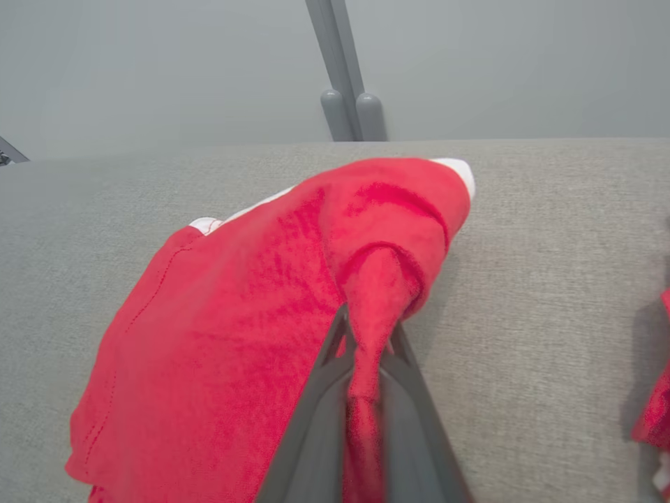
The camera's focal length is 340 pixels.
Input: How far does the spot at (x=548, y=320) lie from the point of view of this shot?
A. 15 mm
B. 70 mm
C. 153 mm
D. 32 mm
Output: C. 153 mm
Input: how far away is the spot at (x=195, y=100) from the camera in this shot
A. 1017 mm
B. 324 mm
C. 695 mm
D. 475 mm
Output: C. 695 mm
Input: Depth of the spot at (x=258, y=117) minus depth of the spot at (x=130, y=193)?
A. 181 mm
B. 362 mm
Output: B. 362 mm
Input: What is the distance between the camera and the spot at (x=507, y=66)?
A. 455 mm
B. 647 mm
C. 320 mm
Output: A. 455 mm
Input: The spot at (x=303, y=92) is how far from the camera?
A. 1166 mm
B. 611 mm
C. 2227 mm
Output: B. 611 mm
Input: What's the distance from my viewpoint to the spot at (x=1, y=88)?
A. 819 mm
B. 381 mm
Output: A. 819 mm
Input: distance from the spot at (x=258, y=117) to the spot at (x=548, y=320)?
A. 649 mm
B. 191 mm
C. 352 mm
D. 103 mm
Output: A. 649 mm
